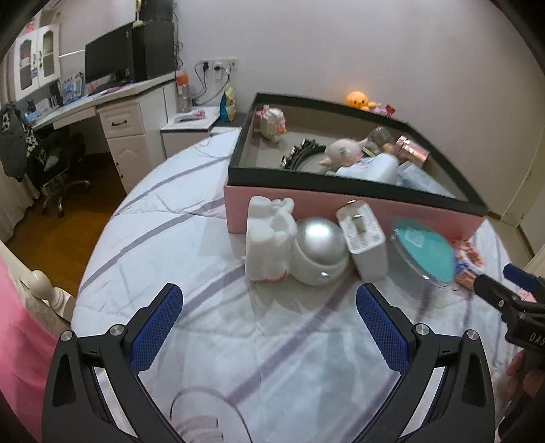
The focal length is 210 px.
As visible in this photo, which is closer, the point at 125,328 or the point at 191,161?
the point at 125,328

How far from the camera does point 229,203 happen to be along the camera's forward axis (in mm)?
144

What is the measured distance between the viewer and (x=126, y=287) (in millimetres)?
118

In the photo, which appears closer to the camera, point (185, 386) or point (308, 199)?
point (185, 386)

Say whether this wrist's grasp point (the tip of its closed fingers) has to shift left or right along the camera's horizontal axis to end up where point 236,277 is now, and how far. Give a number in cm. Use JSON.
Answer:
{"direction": "left", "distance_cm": 2.1}

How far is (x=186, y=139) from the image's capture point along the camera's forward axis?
1037mm

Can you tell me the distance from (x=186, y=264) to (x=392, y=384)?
6.42 inches

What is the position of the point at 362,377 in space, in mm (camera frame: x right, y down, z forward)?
(58, 92, 92)

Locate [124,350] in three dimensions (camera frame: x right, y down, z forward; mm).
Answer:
(-54, 47, 54)

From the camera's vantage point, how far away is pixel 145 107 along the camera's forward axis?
80.1 cm

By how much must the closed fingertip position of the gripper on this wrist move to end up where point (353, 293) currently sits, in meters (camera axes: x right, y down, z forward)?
(0.061, 0.014, 0.004)

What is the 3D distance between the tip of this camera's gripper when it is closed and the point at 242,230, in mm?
47

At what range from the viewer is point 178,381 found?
0.084 m

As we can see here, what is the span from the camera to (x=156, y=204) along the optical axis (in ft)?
0.581

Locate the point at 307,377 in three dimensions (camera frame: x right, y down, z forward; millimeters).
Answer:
(23, 86, 94)

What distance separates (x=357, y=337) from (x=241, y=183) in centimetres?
12.5

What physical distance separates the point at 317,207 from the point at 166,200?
5.40 inches

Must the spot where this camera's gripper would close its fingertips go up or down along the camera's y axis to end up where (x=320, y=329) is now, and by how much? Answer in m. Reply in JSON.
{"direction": "down", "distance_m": 0.030}

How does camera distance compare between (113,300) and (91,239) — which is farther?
(91,239)

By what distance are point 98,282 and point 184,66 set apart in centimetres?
147.6

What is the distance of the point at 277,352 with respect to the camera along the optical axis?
0.341 feet

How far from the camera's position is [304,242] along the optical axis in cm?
12.1

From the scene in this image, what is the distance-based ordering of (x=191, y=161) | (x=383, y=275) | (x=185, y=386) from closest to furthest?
(x=185, y=386) → (x=383, y=275) → (x=191, y=161)

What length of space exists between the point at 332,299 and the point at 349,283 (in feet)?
0.064

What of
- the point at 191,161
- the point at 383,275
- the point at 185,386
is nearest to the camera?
the point at 185,386

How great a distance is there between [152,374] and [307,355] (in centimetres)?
9.2

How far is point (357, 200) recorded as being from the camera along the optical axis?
0.136 m
